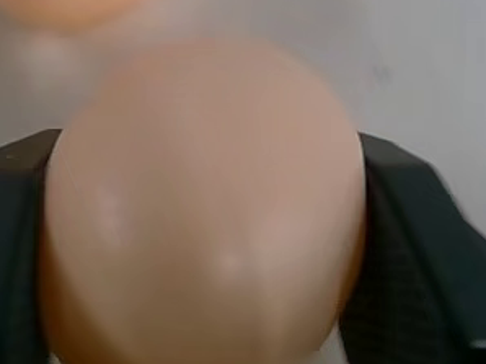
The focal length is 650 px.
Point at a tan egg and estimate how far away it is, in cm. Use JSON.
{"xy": [204, 209], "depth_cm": 6.6}
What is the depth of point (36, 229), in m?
0.072
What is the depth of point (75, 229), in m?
0.069
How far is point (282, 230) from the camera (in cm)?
6.7
